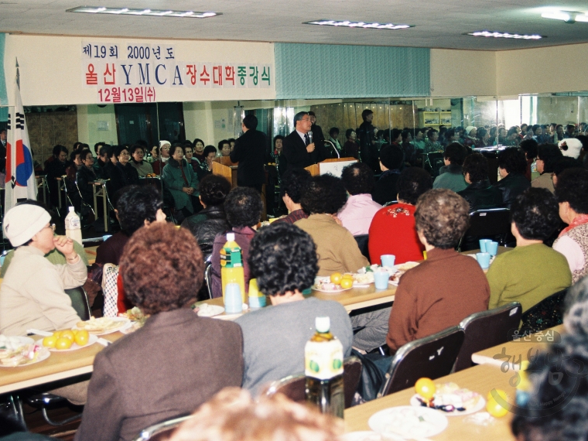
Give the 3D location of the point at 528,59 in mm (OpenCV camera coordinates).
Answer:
(4102, -2805, 11691)

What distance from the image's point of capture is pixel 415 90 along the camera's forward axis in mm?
10986

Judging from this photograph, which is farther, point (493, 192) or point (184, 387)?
point (493, 192)

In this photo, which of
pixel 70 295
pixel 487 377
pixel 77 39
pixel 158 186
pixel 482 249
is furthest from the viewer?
pixel 158 186

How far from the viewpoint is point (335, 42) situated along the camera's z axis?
31.0 ft

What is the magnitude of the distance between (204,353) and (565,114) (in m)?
10.8

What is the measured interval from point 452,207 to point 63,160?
27.6 ft

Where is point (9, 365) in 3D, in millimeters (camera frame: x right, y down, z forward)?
(-1123, 573, 2610)

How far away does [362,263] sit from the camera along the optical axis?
4152 millimetres

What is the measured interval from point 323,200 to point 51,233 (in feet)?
5.39

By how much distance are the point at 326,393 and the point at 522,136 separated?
35.3 feet

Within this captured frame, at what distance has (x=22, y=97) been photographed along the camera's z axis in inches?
285

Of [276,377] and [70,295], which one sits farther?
[70,295]

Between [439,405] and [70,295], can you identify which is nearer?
[439,405]

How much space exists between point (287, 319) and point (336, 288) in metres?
1.38

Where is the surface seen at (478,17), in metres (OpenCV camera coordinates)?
(2.10, -2.32, 7.62)

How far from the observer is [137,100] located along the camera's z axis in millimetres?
7979

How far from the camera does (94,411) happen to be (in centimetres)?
192

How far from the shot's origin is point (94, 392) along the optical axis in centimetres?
192

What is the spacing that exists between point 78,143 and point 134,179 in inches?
45.1

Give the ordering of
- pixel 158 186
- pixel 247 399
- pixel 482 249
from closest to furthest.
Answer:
pixel 247 399
pixel 482 249
pixel 158 186

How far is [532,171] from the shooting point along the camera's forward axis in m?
8.78

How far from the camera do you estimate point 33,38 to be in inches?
286
